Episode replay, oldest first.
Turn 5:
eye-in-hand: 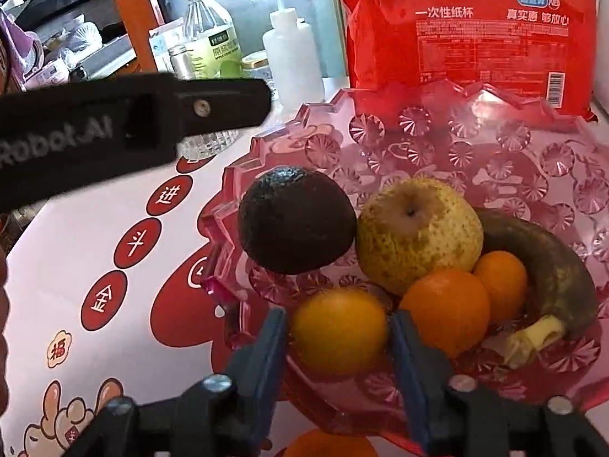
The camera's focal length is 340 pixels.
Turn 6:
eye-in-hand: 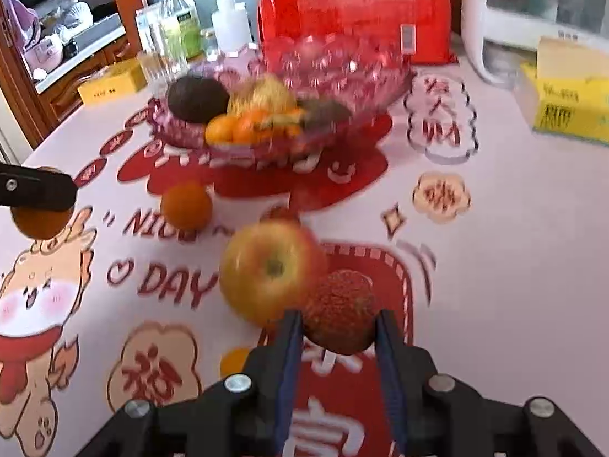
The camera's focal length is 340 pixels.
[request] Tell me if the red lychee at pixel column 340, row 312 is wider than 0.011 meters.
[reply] Yep.
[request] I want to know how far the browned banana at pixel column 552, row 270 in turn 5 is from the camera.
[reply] ~0.140 meters.
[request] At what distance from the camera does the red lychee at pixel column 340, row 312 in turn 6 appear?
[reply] ~0.108 meters.
